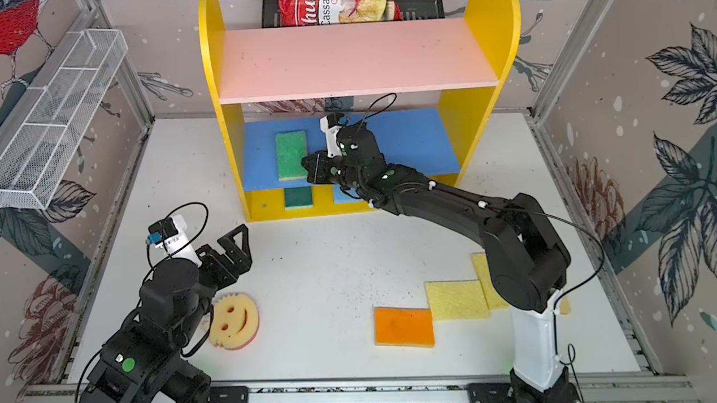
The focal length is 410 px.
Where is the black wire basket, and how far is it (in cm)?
(418, 1), 95.0 cm
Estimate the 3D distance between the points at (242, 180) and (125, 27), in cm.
52.7
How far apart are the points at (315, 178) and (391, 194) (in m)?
0.184
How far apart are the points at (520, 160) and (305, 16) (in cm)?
69.6
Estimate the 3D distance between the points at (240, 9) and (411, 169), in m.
0.604
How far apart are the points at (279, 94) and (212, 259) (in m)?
0.290
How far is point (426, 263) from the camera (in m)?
0.933
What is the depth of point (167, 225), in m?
0.627
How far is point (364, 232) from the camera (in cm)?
98.8
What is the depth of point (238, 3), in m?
1.007
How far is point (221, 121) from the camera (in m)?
0.729
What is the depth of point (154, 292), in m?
0.508
